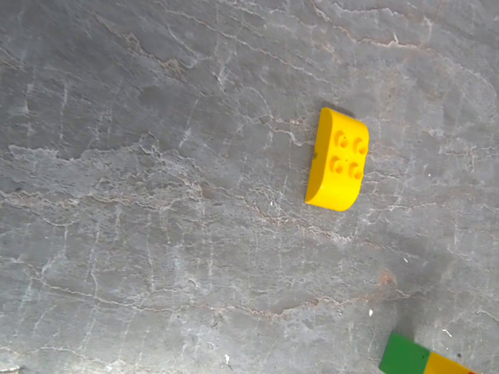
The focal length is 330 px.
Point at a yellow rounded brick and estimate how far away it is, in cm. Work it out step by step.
Position in the image: (338, 159)
Opposite edges: (313, 156), (365, 165)
Apparent span = sqrt((365 - 313)**2 + (165 - 156)**2) = 53 px
True span ~ 3.7 cm
Depth = focal length * true span / apparent span = 330 * 3.7 / 53 = 23.0 cm
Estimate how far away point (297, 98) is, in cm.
22.3
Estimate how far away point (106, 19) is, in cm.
17.2
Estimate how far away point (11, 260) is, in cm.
16.3
